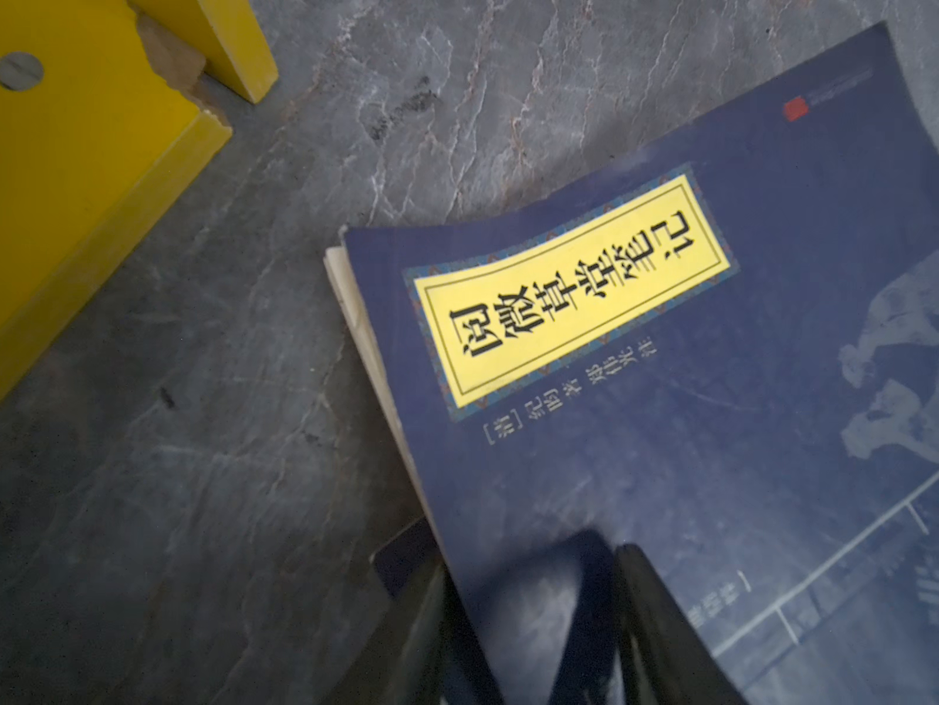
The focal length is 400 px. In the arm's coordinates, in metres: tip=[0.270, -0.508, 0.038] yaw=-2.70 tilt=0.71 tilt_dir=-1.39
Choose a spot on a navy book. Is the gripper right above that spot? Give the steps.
Navy book: at (716, 361)
Going straight down, the gripper lands at: (523, 576)
Error right in the image ≈ 0.054 m
Error up in the image ≈ 0.050 m
Image right, in the arm's axes = (cos(yaw), sin(yaw)) = (cos(-2.70), sin(-2.70)) = (-0.904, -0.427)
Image up, in the arm's axes = (-sin(yaw), cos(yaw)) = (0.427, -0.904)
Move = error right · image right + error up · image up = 0.054 · (-0.904, -0.427) + 0.050 · (0.427, -0.904) = (-0.027, -0.068) m
Target = tip + move = (0.270, -0.508) + (-0.027, -0.068) = (0.243, -0.576) m
Distance to move = √((-0.027)² + (-0.068)²) = 0.073 m
Lined up (within 0.02 m)? 0.073 ≥ 0.02, so no
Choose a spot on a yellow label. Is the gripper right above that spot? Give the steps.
Yellow label: at (513, 312)
Going straight down, the gripper lands at: (523, 576)
Error right in the image ≈ -0.002 m
Error up in the image ≈ 0.061 m
Image right, in the arm's axes = (cos(yaw), sin(yaw)) = (cos(-2.70), sin(-2.70)) = (-0.904, -0.427)
Image up, in the arm's axes = (-sin(yaw), cos(yaw)) = (0.427, -0.904)
Move = error right · image right + error up · image up = -0.002 · (-0.904, -0.427) + 0.061 · (0.427, -0.904) = (0.028, -0.054) m
Target = tip + move = (0.270, -0.508) + (0.028, -0.054) = (0.298, -0.562) m
Distance to move = √(0.028² + (-0.054)²) = 0.061 m
Lined up (within 0.02 m)? 0.061 ≥ 0.02, so no
